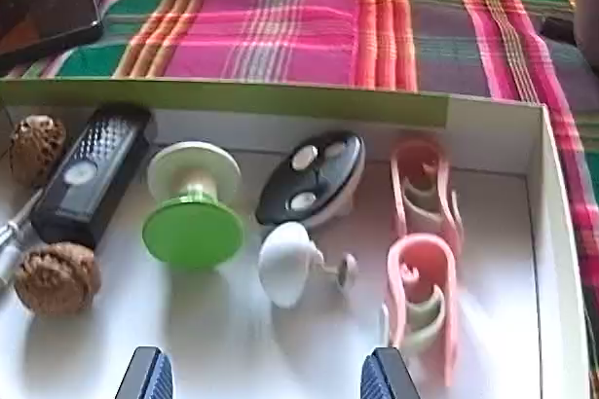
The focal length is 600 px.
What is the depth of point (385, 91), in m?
0.21
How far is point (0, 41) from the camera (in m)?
0.35
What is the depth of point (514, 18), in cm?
32.5
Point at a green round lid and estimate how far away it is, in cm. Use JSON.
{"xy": [192, 231], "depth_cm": 19.4}
